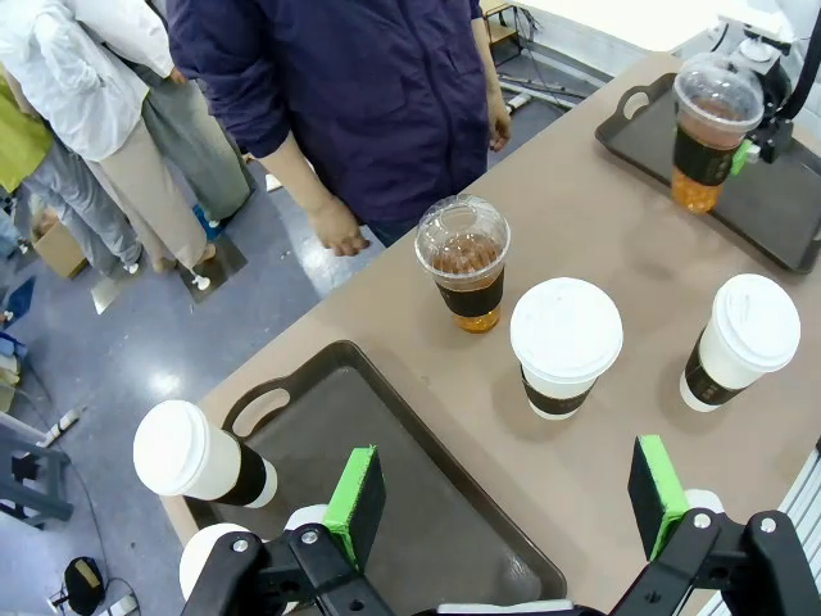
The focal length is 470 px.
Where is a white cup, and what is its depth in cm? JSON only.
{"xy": [566, 321], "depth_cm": 34.9}
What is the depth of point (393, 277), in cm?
61.7
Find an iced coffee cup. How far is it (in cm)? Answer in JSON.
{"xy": [463, 236], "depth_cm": 43.3}
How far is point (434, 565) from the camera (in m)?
0.426
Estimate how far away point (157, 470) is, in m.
0.354
